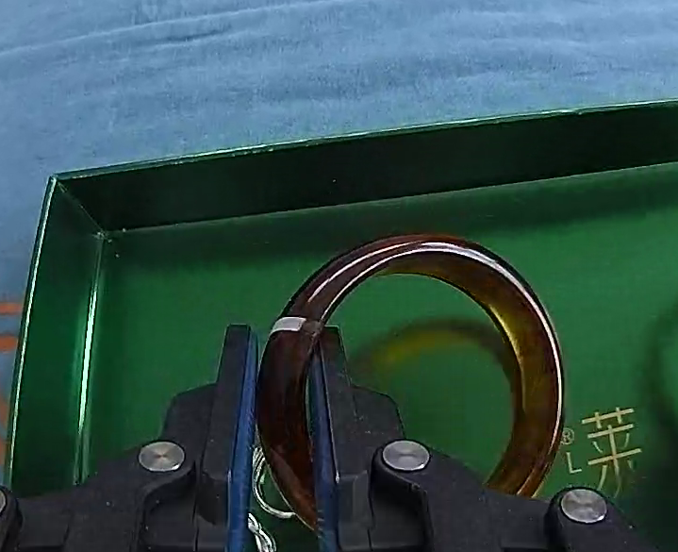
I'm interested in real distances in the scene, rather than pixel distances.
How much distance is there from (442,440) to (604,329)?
0.180 feet

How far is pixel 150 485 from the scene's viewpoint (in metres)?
0.07

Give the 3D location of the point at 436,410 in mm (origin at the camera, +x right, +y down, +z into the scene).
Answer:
(26, 36, 149)

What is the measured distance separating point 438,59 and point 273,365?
14.2cm

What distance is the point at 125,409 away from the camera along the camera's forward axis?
0.507 ft

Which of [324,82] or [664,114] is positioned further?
[324,82]

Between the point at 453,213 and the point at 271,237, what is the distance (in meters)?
0.05

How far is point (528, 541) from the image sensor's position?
0.07 meters

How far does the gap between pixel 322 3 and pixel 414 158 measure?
0.11m

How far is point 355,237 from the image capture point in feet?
0.56

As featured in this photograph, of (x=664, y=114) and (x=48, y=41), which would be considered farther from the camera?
(x=48, y=41)

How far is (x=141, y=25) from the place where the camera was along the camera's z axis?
0.23 metres

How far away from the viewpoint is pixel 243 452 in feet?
0.27

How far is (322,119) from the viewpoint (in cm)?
19.4

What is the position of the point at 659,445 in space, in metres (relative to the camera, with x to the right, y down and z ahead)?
(0.088, 0.049, 0.137)

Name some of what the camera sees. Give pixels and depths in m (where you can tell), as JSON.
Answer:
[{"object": "shallow green tray", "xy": [72, 263], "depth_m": 0.156}, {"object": "dark amber bangle", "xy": [537, 368]}]

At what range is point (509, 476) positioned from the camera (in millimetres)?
128

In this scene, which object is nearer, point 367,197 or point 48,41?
point 367,197
